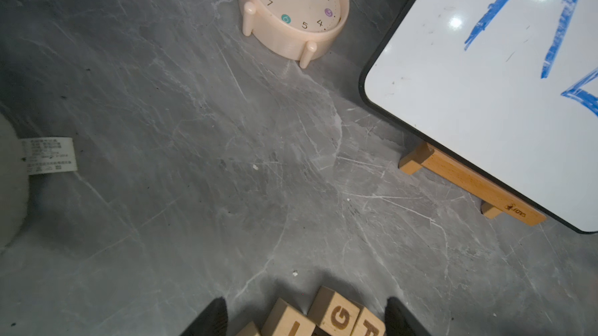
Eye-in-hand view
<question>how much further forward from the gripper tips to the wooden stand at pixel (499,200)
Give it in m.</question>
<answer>0.166</answer>
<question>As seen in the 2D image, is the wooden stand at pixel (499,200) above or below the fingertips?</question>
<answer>Above.</answer>
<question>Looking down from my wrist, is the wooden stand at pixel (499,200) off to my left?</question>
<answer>No.</answer>
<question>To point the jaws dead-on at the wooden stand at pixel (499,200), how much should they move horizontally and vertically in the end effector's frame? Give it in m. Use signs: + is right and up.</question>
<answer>(0.226, -0.051)</answer>
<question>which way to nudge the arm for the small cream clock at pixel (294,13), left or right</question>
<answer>left</answer>
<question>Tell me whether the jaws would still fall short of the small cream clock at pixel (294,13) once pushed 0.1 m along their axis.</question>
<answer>Yes.</answer>
